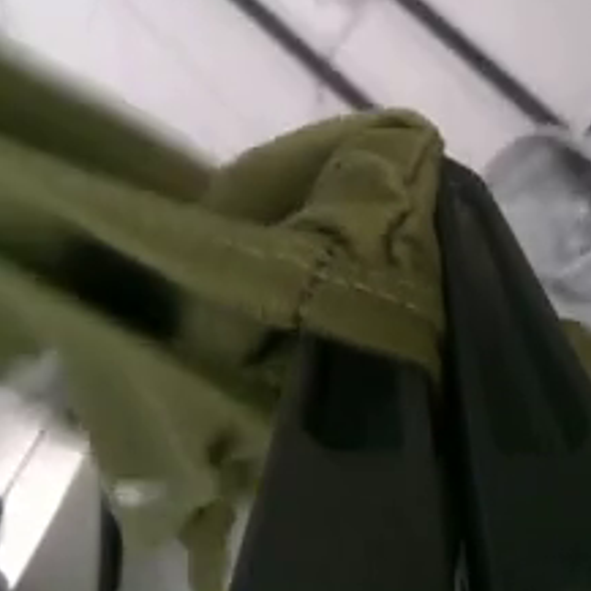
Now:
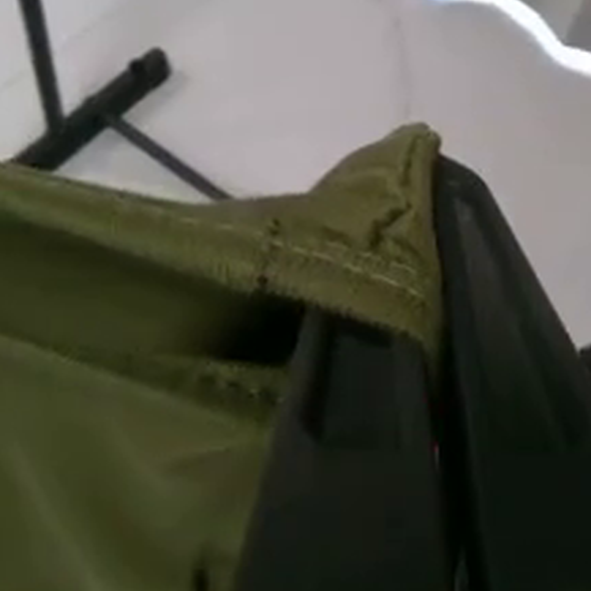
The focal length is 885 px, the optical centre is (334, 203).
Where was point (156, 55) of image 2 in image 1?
out of view
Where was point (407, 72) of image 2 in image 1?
out of view
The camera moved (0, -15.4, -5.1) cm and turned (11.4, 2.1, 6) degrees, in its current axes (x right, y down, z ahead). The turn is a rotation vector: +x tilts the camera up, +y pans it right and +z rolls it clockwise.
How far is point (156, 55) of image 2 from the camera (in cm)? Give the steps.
In image 1: out of view, so can't triangulate
Depth by eye ≈ 124.8 cm
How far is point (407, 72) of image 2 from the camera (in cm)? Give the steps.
In image 1: out of view, so can't triangulate
Depth by eye ≈ 135.6 cm
